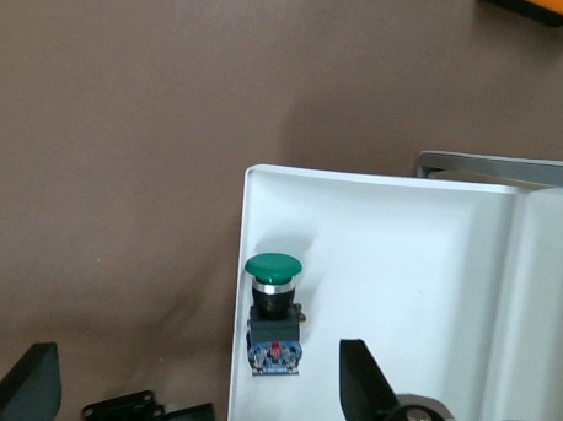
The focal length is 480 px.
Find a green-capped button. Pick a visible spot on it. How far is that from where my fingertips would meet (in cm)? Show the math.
Where the fingertips would meet: pixel (198, 349), depth ≈ 16.4 cm
Green-capped button: pixel (272, 266), depth ≈ 31.6 cm
Forward = object depth - fingertip depth = 31.6 - 16.4 = 15.2 cm
Right of the fingertips ≈ 3.9 cm
Down from the fingertips ≈ 0.1 cm
Total distance = √(forward² + right² + down²) = √(15.2² + 3.9² + 0.1²) = 15.7 cm
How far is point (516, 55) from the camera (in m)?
0.402
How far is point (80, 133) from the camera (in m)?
0.413
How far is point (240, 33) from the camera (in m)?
0.401
